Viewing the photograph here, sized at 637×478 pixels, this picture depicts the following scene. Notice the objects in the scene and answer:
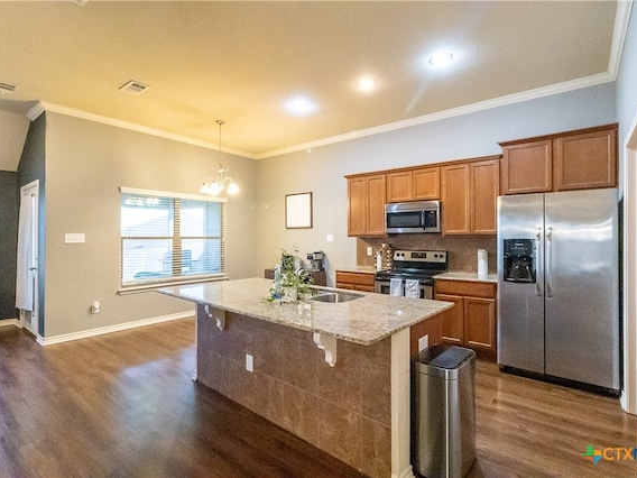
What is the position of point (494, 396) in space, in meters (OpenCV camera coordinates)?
(1.45, 1.30, 2.85)

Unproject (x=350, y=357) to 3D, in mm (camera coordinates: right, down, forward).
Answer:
(188, 693, 2027)

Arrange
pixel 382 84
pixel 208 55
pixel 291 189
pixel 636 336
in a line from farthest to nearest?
pixel 291 189 → pixel 382 84 → pixel 208 55 → pixel 636 336

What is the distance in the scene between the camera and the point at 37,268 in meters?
4.47

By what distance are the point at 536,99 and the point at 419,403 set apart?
11.8 ft

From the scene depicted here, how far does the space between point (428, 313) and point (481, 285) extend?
192 cm

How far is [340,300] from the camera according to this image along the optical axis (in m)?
2.78

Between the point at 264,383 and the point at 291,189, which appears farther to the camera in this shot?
the point at 291,189

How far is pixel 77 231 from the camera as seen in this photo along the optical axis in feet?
14.8

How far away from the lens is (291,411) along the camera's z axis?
2.36 metres

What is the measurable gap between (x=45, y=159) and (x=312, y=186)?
363 centimetres

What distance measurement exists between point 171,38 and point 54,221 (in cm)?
293

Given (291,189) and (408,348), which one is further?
(291,189)

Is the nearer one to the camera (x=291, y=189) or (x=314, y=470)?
(x=314, y=470)

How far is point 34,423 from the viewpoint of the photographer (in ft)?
8.16

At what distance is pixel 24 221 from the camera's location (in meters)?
4.93

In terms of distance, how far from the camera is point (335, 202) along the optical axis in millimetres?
5562

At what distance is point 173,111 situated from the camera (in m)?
4.42

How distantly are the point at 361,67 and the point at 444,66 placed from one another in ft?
2.56

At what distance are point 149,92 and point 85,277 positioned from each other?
255cm

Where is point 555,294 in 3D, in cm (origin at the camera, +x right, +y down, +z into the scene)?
(211, 49, 307)

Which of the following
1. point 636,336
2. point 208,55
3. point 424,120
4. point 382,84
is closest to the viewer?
point 636,336

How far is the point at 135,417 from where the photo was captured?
2.55 meters
